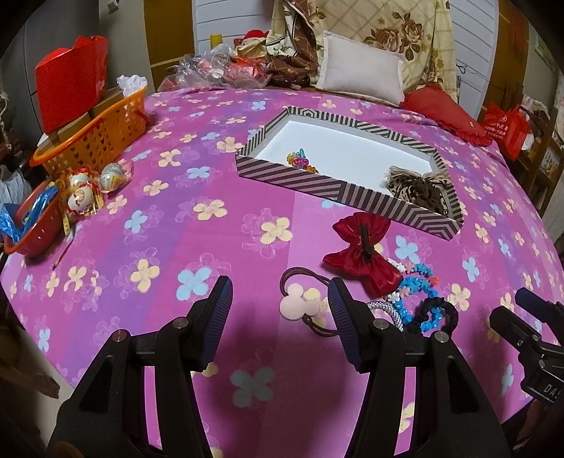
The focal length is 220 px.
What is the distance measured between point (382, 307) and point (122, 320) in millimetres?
261

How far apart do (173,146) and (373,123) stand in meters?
0.465

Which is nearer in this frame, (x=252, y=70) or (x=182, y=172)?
(x=182, y=172)

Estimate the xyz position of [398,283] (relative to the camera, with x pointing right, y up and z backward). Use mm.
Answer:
(117, -51, -185)

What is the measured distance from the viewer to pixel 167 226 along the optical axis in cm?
24.7

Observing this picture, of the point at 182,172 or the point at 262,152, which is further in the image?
the point at 262,152

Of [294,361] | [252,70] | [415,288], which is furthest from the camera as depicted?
[252,70]

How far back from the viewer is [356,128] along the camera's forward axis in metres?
0.391

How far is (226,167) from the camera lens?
1.062ft

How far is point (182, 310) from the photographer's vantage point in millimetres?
182

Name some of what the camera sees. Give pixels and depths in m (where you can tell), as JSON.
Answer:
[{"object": "small red basket", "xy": [32, 226]}, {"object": "small colourful hair tie", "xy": [300, 160]}, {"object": "black scrunchie", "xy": [441, 314], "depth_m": 0.168}, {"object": "red bow", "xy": [363, 252], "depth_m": 0.201}, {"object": "pink mouse-shaped hair tie", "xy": [300, 305]}, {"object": "orange basket", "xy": [102, 130]}]

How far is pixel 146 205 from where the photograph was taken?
27.1 centimetres

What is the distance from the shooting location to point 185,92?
62.8 cm

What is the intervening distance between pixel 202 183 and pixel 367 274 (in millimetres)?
249

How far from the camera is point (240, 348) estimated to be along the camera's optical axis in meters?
0.164

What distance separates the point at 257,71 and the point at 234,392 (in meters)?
0.990

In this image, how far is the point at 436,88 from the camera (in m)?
0.662

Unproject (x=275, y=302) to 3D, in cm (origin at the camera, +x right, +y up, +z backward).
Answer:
(-0.3, -6.6, -19.2)
